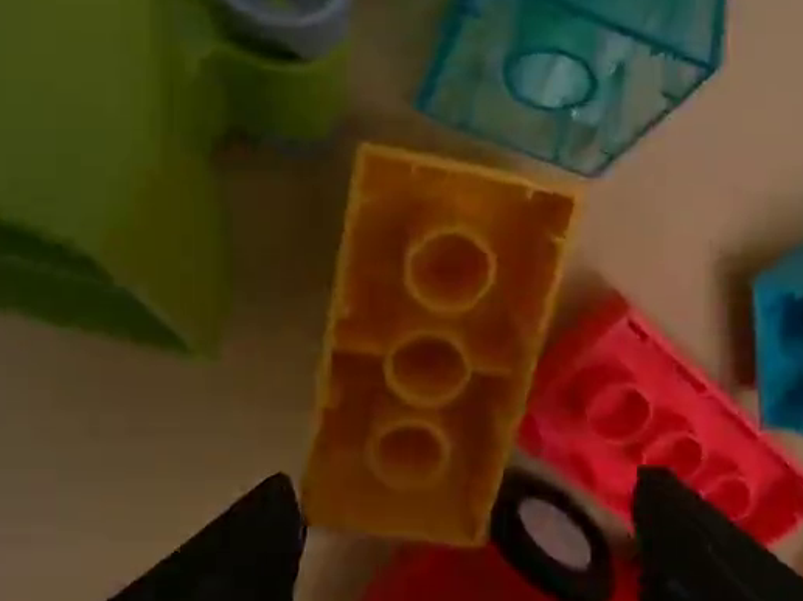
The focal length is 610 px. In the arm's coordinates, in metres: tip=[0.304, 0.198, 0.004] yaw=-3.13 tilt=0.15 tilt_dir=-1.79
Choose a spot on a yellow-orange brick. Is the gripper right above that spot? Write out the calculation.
Yellow-orange brick: pixel (431, 356)
Going straight down, the gripper lands at: (468, 481)
Gap right in the picture ~ -0.006 m
Gap up in the picture ~ 0.022 m
Picture right, in the arm's axes = (cos(yaw), sin(yaw)) = (cos(-3.13), sin(-3.13)) = (-1.000, -0.012)
Picture up, in the arm's axes = (-sin(yaw), cos(yaw)) = (0.012, -1.000)
Move = gap right * picture right + gap up * picture up = -0.006 * (-1.000, -0.012) + 0.022 * (0.012, -1.000) = (0.006, -0.022) m
New position = tip + move = (0.304, 0.198) + (0.006, -0.022) = (0.310, 0.176) m
Length of the move = sqrt(0.006**2 + (-0.022)**2) = 0.023 m
Lined up (within 0.02 m)? 0.023 >= 0.02, so no
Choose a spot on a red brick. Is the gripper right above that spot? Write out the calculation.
Red brick: pixel (656, 435)
Going straight down, the gripper lands at: (468, 481)
Gap right in the picture ~ 0.036 m
Gap up in the picture ~ 0.000 m
Picture right, in the arm's axes = (cos(yaw), sin(yaw)) = (cos(-3.13), sin(-3.13)) = (-1.000, -0.012)
Picture up, in the arm's axes = (-sin(yaw), cos(yaw)) = (0.012, -1.000)
Move = gap right * picture right + gap up * picture up = 0.036 * (-1.000, -0.012) + 0.000 * (0.012, -1.000) = (-0.036, 0.000) m
New position = tip + move = (0.304, 0.198) + (-0.036, 0.000) = (0.268, 0.198) m
Length of the move = sqrt((-0.036)**2 + 0.000**2) = 0.036 m
Lined up (within 0.02 m)? 0.036 >= 0.02, so no
